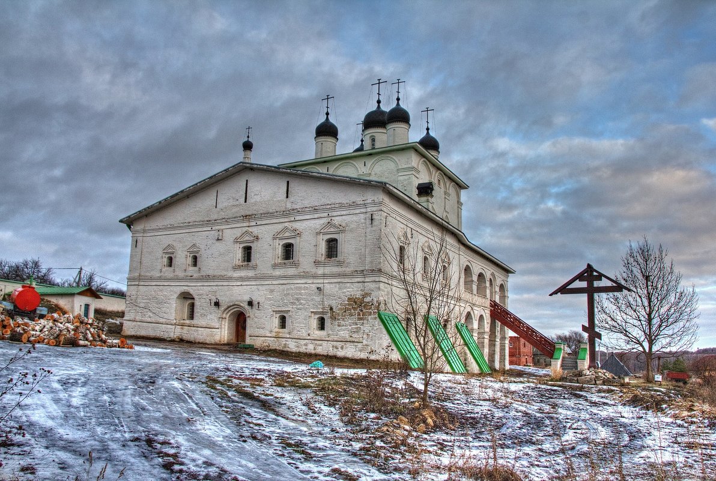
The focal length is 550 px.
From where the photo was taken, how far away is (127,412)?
772 centimetres

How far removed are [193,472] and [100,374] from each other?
18.7 ft

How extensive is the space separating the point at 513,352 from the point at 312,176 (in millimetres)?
35223

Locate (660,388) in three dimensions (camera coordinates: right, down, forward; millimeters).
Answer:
(9084, 4457, 16641)

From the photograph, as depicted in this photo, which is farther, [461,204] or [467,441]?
[461,204]

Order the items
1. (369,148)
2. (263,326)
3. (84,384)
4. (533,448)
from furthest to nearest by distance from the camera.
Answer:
(369,148) → (263,326) → (84,384) → (533,448)

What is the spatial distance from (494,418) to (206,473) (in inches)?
233

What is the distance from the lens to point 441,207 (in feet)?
102

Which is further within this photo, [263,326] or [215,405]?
[263,326]

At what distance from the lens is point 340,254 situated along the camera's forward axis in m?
21.1

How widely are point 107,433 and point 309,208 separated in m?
15.8

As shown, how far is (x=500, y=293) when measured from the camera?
36.7 meters

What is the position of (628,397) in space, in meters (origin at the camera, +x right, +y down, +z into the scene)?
(6.51, 3.80, 13.36)

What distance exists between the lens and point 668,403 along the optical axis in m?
12.2

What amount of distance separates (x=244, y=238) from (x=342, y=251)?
482 cm

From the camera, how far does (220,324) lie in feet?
76.3

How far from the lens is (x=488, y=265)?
1321 inches

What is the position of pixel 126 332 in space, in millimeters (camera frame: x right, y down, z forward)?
(-10691, 4243, 25578)

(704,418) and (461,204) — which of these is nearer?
(704,418)

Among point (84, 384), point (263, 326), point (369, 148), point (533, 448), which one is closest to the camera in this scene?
point (533, 448)

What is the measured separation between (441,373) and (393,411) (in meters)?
8.20

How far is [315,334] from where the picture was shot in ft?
68.3

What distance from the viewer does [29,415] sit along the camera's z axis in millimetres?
7066
